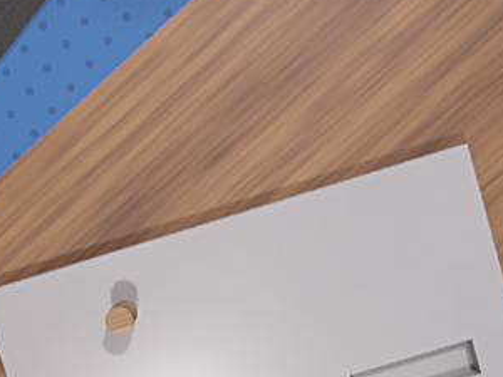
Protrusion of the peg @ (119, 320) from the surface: 15 millimeters
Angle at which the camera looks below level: 86°
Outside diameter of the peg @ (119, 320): 10 millimeters
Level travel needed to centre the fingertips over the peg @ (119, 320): 23 millimeters
